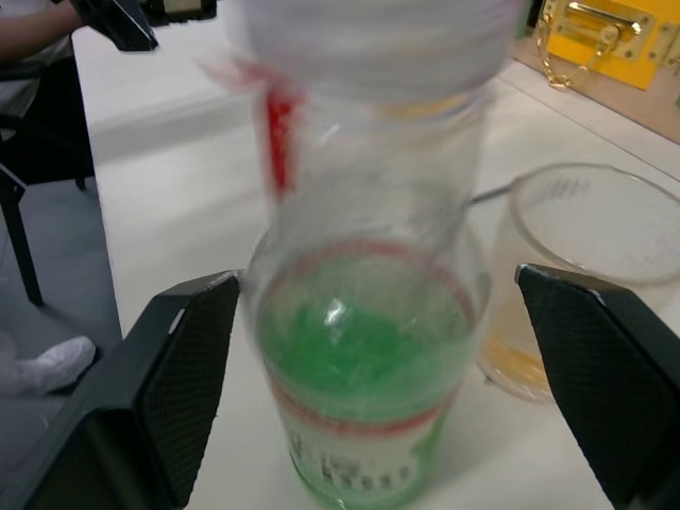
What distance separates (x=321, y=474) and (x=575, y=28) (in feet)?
1.390

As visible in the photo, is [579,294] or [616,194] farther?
[616,194]

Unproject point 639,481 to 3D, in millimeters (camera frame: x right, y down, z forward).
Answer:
(47, 36, 65)

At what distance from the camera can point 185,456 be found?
0.070 metres

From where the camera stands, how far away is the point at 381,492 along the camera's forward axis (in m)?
0.145

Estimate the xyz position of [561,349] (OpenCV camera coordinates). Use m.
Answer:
(0.045, 0.020, 0.085)

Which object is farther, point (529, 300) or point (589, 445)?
point (529, 300)

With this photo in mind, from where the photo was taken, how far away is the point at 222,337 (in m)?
0.090

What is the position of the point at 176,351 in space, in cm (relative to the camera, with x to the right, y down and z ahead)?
(-2.6, 1.6, 6.6)

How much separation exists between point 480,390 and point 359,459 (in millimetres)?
105

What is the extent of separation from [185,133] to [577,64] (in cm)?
36.5

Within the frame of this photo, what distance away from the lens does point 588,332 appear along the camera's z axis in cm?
7.5

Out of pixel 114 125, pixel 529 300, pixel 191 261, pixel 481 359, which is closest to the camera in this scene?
pixel 529 300

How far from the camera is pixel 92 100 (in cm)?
41.7

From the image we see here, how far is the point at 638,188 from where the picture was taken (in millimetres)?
170

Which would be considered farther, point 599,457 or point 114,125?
point 114,125

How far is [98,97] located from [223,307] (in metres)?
0.433

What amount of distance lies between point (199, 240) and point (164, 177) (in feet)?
0.274

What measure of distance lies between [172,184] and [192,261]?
8.8 centimetres

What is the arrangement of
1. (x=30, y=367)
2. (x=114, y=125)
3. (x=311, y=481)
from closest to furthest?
(x=311, y=481), (x=114, y=125), (x=30, y=367)

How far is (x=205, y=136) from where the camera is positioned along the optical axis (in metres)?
0.367

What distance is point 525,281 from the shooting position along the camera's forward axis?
103 millimetres

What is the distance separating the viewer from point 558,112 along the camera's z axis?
380 mm
